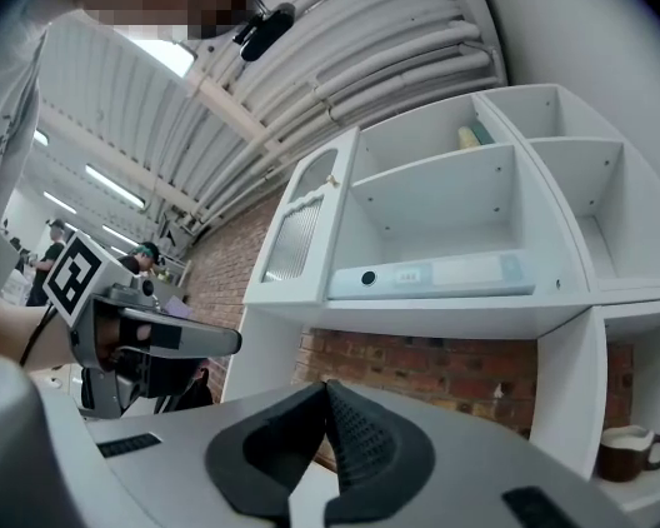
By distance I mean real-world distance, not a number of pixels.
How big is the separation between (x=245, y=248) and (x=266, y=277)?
139.1 centimetres

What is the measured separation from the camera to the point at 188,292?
2.526 m

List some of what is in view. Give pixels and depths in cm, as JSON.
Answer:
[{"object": "door", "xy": [298, 234], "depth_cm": 54.2}]

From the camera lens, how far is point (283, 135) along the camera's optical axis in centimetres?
154.0

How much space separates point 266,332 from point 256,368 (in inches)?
5.04

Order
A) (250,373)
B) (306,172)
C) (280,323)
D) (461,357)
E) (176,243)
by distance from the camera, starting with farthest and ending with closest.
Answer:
(176,243) → (306,172) → (280,323) → (250,373) → (461,357)

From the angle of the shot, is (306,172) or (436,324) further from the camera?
(306,172)

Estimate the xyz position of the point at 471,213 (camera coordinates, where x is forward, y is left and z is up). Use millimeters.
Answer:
(469, -406, 153)

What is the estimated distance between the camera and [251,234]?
1802mm

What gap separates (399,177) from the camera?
45.8 cm

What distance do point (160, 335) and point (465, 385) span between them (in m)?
0.605

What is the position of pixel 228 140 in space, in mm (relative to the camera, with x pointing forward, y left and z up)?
(1932, 1210, 1521)

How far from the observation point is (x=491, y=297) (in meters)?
0.200

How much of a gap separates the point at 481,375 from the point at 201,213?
11.545 ft

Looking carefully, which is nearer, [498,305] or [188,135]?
[498,305]

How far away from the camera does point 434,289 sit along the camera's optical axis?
24.7 cm

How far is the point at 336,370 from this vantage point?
1.976 ft

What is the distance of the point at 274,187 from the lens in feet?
6.731
